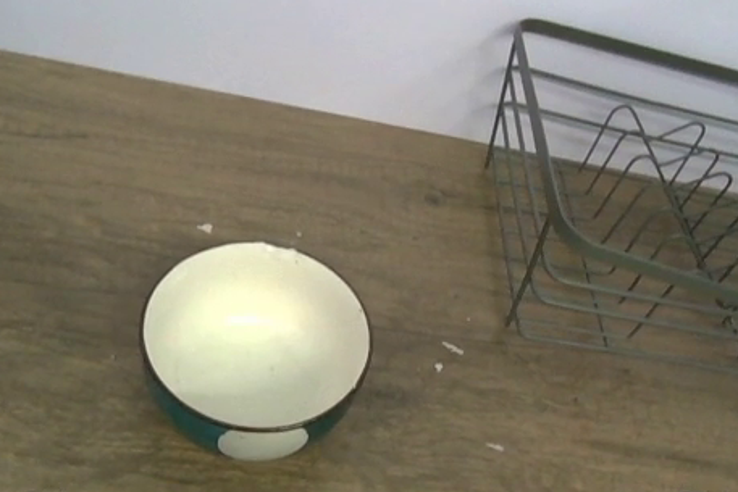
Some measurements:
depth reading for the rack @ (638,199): 563 millimetres
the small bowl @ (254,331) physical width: 109 millimetres
